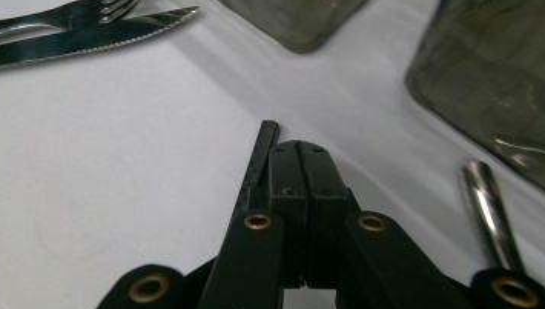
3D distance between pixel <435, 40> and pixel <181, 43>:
9.9 centimeters
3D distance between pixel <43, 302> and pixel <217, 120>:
8.3 centimeters
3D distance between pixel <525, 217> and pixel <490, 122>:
3.2 centimeters
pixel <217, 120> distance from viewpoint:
12.6 centimeters
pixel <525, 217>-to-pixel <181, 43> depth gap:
3.9 centimeters
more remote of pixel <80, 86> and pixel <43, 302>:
Pixel <80, 86>
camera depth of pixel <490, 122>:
9.8 centimeters
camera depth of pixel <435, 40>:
9.3 centimeters
